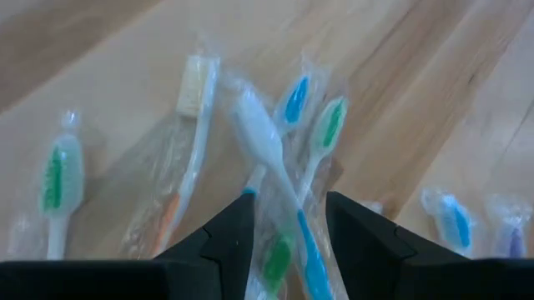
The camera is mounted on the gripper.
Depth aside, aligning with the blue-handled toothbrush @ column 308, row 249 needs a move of 9 mm right and 35 mm down.
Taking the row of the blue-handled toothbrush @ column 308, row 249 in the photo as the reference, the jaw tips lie above it.
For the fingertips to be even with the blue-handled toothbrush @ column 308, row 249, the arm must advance 12 mm.
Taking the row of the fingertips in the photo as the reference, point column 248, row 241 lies below it.
